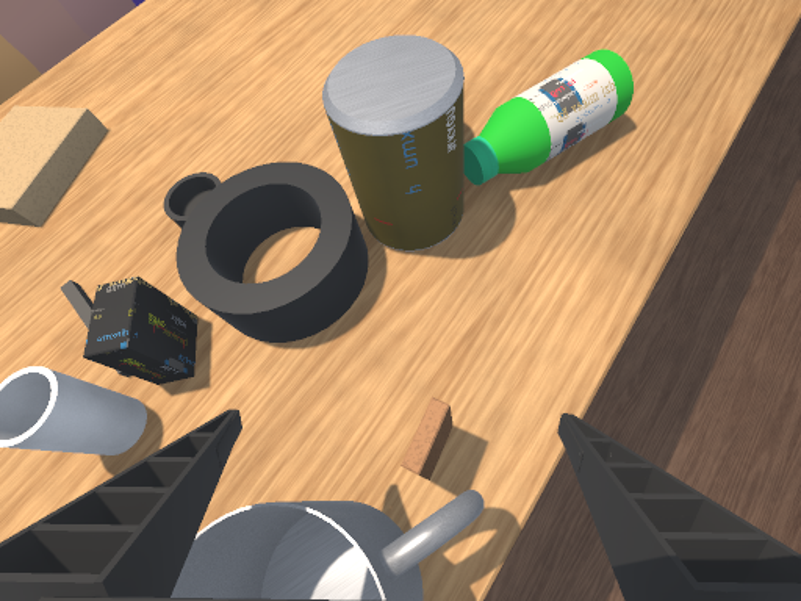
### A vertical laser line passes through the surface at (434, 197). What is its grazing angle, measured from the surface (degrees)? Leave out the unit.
0

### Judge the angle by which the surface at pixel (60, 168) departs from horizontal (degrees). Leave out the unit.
90

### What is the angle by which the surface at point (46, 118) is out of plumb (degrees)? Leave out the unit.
90

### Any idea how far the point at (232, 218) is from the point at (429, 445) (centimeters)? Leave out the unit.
20.3

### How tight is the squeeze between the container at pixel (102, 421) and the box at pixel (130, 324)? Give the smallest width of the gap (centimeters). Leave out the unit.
1.3

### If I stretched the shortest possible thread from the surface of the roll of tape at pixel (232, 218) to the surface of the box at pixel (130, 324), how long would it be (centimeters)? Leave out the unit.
1.7

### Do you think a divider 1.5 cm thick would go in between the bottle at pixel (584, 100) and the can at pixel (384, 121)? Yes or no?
No

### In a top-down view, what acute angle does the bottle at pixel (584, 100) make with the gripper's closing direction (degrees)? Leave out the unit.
33

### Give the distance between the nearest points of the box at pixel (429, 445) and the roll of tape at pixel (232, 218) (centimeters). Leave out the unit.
9.3

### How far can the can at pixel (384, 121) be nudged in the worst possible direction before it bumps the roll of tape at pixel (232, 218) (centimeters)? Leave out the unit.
0.6

